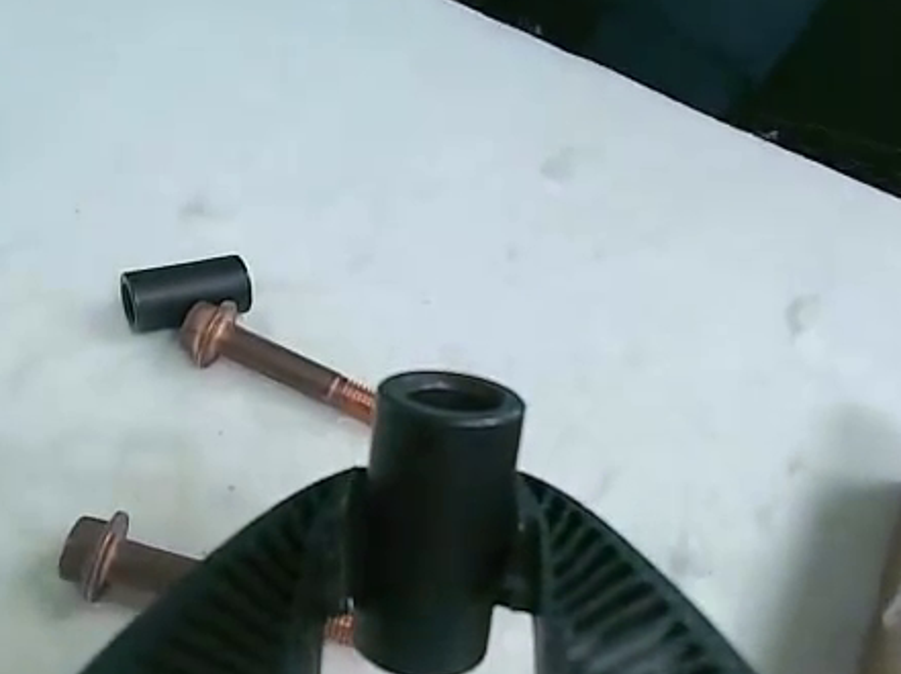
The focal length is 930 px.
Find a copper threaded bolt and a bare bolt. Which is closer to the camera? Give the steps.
Copper threaded bolt: pixel (211, 333), depth ≈ 25.6 cm
Bare bolt: pixel (103, 562), depth ≈ 20.3 cm
Compare the depths: 20.3 < 25.6
Closer: bare bolt
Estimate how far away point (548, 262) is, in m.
0.330
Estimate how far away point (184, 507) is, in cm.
23.2
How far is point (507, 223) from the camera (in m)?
0.342
